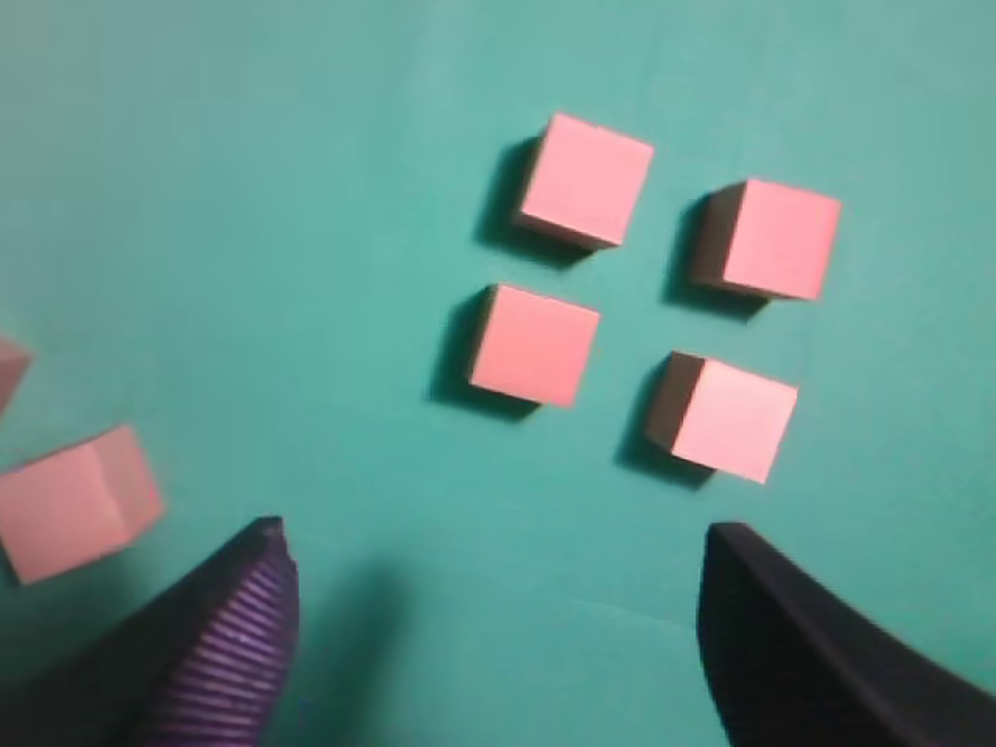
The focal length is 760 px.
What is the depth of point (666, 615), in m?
0.253
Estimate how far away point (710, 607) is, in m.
0.113
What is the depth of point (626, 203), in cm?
21.5
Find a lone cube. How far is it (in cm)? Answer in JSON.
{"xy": [75, 500], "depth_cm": 20.5}
